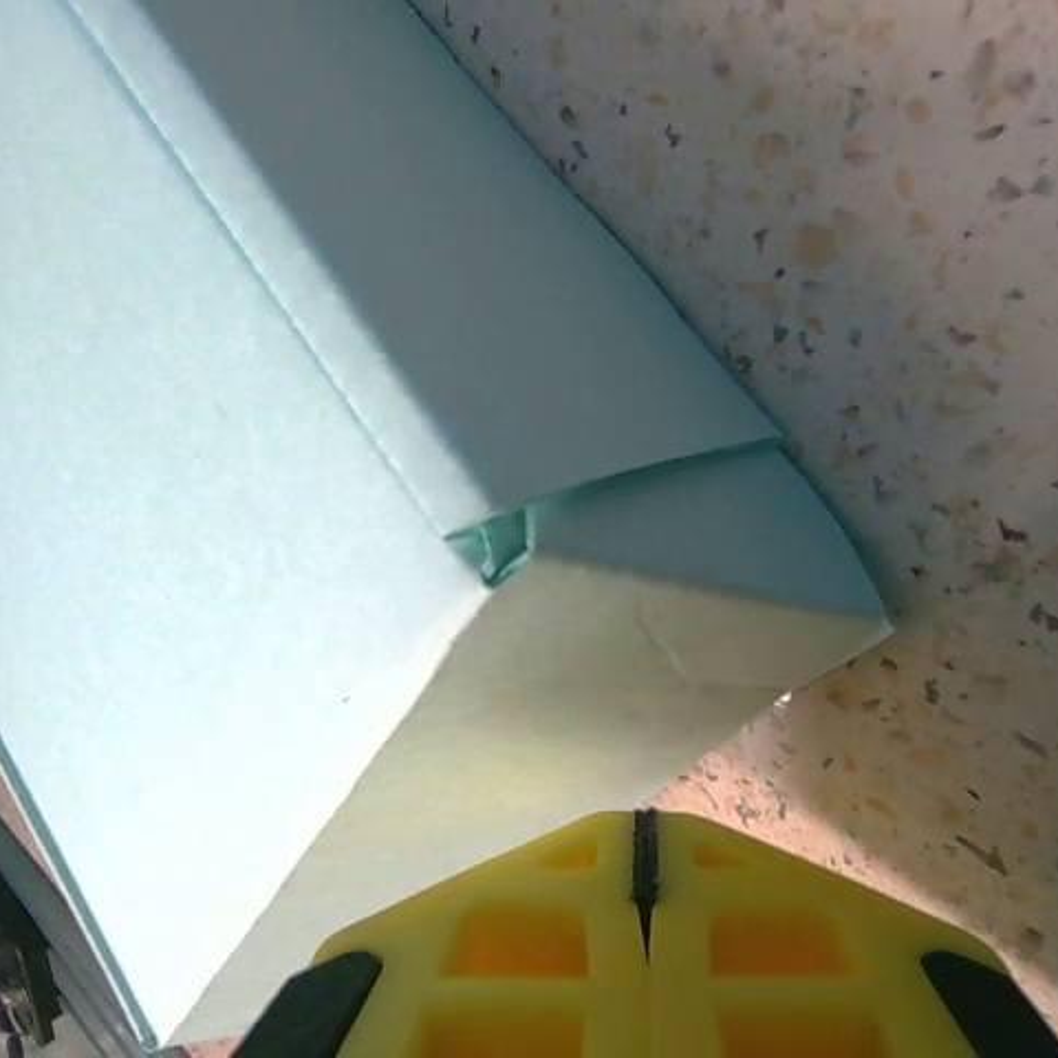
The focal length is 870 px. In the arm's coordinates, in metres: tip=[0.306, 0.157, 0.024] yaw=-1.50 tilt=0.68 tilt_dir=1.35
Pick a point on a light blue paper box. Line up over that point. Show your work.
Light blue paper box: at (327, 435)
Where the gripper would land: (732, 789)
Offset right in the picture ≈ -0.011 m
Offset up in the picture ≈ 0.048 m
Picture right, in the arm's axes = (cos(yaw), sin(yaw)) = (cos(-1.50), sin(-1.50)) = (0.071, -0.997)
Picture up, in the arm's axes = (-sin(yaw), cos(yaw)) = (0.997, 0.071)
Move = offset right × picture right + offset up × picture up = -0.011 × (0.071, -0.997) + 0.048 × (0.997, 0.071) = (0.047, 0.014) m
New position = tip + move = (0.306, 0.157) + (0.047, 0.014) = (0.353, 0.171) m
Length of the move = √(0.047² + 0.014²) = 0.049 m
Lined up before moving (within 0.02 m)? 0.049 ≥ 0.02, so no
